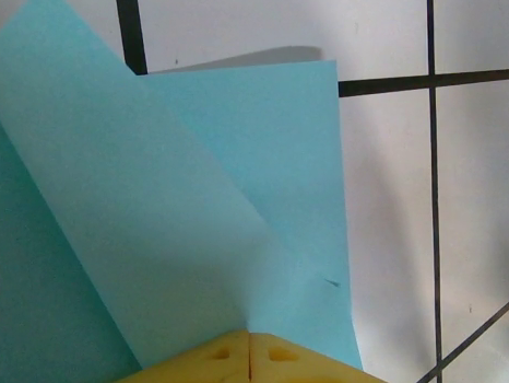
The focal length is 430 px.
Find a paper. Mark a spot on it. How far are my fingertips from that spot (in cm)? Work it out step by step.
Where the fingertips would meet: at (243, 354), depth ≈ 9.4 cm
Paper: at (187, 265), depth ≈ 8.3 cm
Forward = object depth - fingertip depth = 8.3 - 9.4 = -1.1 cm
Right of the fingertips ≈ -1.1 cm
Down from the fingertips ≈ -2.1 cm
Distance = √(forward² + right² + down²) = √((-1.1)² + (-1.1)² + (-2.1)²) = 2.6 cm
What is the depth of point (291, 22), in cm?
9.6
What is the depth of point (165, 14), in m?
0.077
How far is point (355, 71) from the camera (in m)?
0.111
